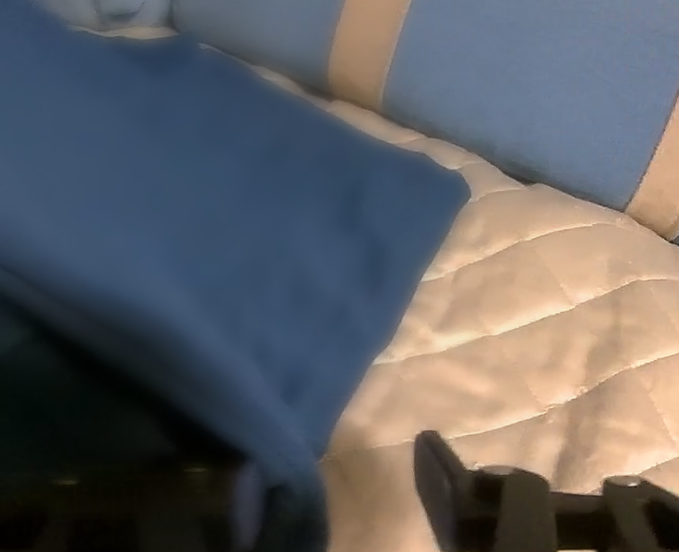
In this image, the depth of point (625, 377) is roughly 9.1 in.
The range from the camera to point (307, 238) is 9.2 in.
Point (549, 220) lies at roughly 11.7 in from the camera.
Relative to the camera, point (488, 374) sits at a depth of 9.1 in.
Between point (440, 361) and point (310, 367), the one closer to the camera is point (310, 367).
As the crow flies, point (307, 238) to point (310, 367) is 2.4 in.
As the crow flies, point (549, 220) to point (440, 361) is 4.5 in.
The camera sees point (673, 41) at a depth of 11.3 in.
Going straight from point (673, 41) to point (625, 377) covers 8.2 in.
